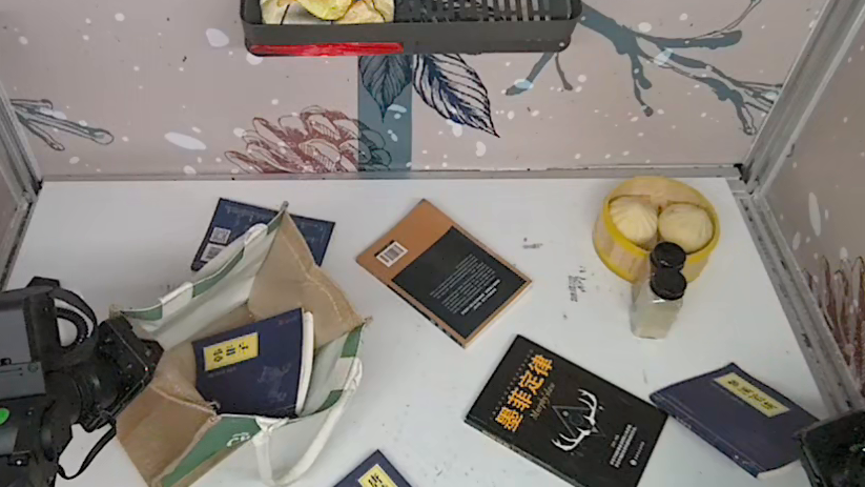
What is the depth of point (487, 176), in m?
1.270
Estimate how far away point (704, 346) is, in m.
1.028
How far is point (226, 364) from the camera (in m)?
0.964
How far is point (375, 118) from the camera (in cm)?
120.7
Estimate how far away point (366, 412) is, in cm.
96.8
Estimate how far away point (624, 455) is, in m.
0.910
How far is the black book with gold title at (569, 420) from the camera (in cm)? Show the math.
Endpoints: (489, 378), (649, 463)
Real span ≈ 21.1 cm
Apparent span = √((649 − 489)² + (463 − 378)²) = 181 px
Focal length ≈ 760 px
Distance = focal length × real span / apparent span = 760 × 21.1 / 181 = 88.6 cm
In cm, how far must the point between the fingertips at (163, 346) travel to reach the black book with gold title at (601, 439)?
53.1
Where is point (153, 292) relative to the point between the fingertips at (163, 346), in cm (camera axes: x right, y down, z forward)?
-0.4, -5.8, -2.3
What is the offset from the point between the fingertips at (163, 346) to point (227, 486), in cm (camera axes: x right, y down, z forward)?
5.0, 18.3, 10.9
